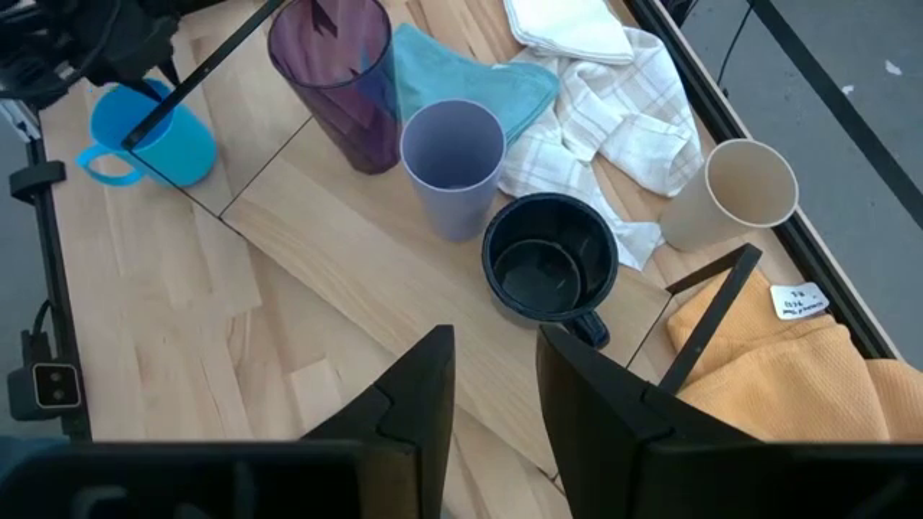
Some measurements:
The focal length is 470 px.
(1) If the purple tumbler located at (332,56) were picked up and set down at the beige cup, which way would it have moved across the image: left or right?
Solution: Right
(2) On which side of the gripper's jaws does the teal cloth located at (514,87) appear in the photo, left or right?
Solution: Right
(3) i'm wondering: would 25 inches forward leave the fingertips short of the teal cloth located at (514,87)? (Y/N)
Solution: N
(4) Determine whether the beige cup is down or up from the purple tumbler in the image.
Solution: Down
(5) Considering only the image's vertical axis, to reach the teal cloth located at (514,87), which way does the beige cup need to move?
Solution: Up
